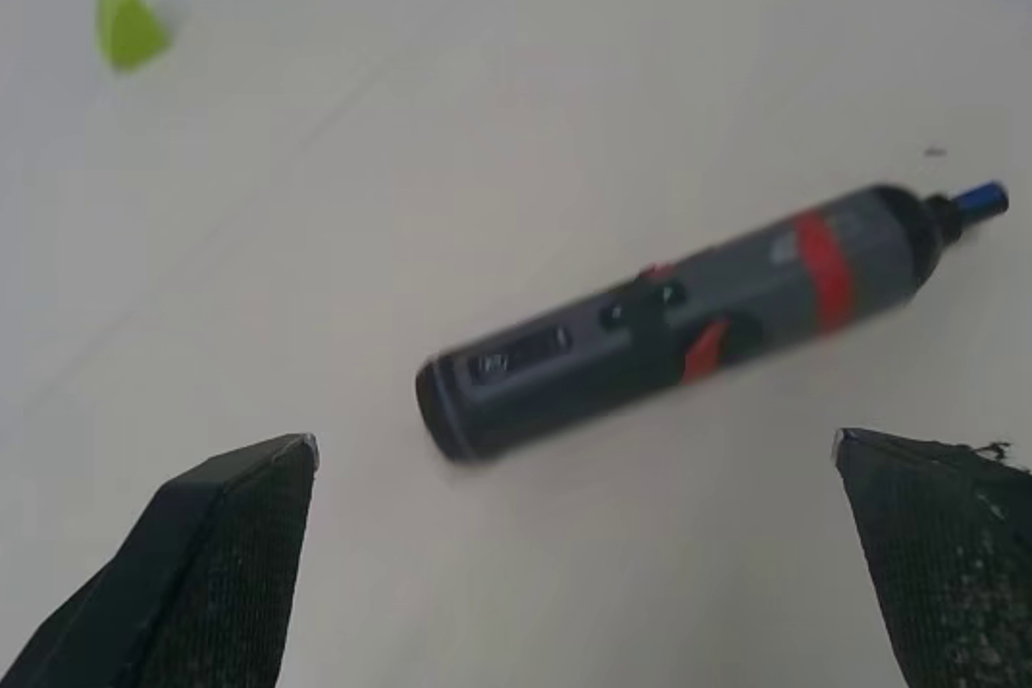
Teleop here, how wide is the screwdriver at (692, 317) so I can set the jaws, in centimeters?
I'd say 3.3 cm.

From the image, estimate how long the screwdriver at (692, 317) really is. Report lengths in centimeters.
I make the screwdriver at (692, 317) about 17.1 cm.

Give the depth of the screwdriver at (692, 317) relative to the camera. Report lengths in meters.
0.202 m from the camera.

